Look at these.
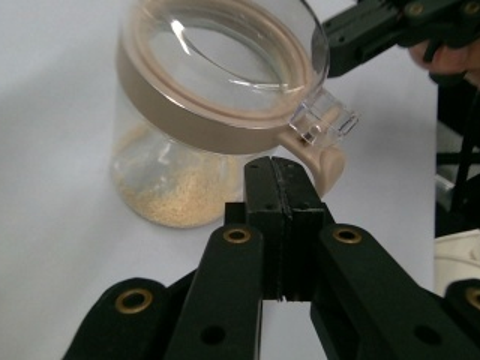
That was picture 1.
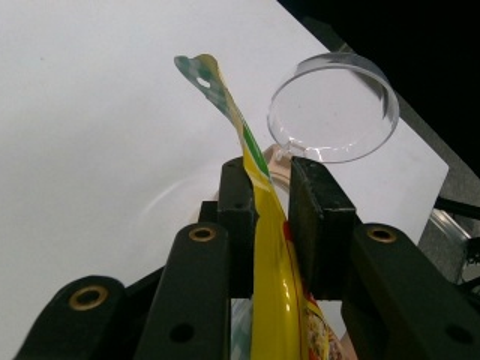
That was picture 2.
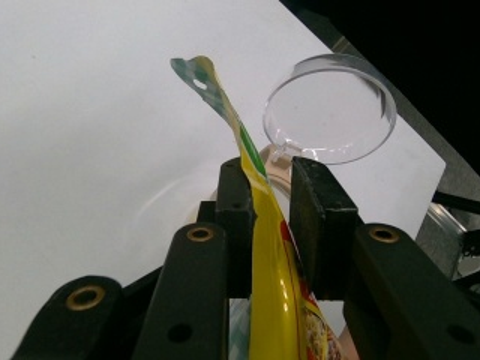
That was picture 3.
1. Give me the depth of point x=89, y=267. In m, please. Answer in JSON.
{"result_m": 0.258}
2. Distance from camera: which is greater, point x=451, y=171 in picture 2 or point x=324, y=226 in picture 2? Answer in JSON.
{"result": "point x=451, y=171 in picture 2"}
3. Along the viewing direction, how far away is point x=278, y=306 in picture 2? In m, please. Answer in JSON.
{"result_m": 0.081}
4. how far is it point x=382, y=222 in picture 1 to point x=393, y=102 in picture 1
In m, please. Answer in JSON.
{"result_m": 0.146}
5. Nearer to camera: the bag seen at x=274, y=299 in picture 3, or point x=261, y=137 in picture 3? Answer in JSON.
{"result": "bag seen at x=274, y=299 in picture 3"}
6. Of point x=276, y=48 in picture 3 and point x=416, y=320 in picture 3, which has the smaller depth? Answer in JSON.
{"result": "point x=416, y=320 in picture 3"}
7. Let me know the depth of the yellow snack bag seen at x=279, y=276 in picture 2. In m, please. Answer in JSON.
{"result_m": 0.086}
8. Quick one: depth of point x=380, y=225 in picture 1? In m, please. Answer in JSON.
{"result_m": 0.243}
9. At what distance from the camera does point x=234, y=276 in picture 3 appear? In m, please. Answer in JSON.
{"result_m": 0.083}
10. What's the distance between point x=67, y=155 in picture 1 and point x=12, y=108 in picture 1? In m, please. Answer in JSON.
{"result_m": 0.042}
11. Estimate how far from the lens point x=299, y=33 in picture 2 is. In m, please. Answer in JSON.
{"result_m": 0.443}
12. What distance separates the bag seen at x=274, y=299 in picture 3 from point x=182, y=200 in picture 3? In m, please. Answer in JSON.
{"result_m": 0.231}
